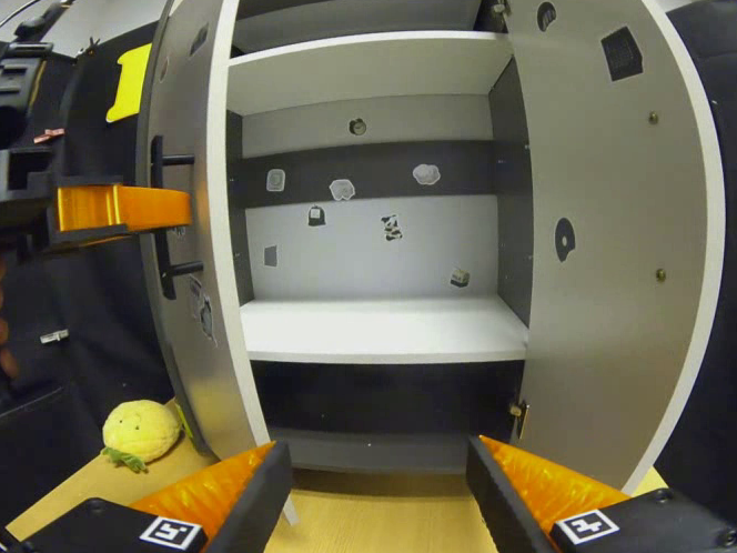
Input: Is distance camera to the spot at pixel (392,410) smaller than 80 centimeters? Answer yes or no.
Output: Yes
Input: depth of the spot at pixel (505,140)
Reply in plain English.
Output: The spot at pixel (505,140) sits about 47.3 centimeters away.
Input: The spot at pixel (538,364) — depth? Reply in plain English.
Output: I'd estimate 33.3 centimeters.
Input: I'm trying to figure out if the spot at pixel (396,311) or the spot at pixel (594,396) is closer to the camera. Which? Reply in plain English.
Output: The nearer one is the spot at pixel (594,396).
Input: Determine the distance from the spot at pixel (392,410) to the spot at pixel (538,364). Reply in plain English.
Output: Roughly 32.7 centimeters.
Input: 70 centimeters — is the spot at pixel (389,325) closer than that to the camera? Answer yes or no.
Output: Yes
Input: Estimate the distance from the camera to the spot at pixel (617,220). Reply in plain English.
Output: About 18.3 centimeters.
